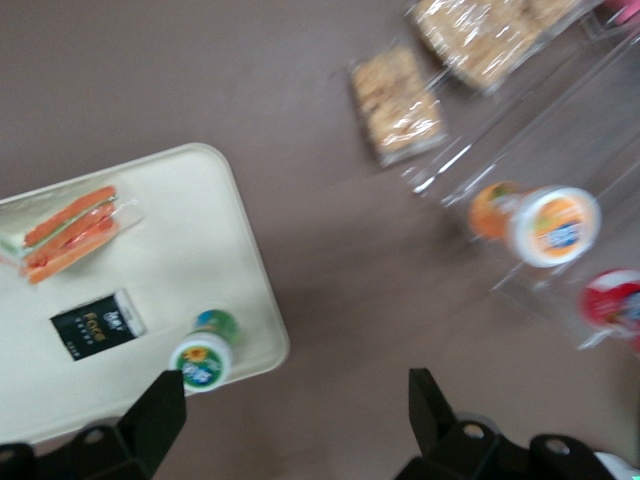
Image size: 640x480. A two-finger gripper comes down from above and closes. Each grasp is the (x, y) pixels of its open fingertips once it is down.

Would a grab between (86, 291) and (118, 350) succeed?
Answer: Yes

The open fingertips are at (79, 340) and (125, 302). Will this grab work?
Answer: No

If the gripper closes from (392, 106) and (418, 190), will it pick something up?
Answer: No

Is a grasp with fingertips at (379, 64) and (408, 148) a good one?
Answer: No

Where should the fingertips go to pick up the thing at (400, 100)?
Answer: [[352, 118], [434, 92]]

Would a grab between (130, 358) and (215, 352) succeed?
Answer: No

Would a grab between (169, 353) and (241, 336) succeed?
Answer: Yes

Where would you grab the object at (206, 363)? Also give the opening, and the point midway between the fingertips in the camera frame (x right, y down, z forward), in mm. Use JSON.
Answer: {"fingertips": [[171, 334], [243, 361]], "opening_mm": 76, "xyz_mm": [-118, 108, 387]}

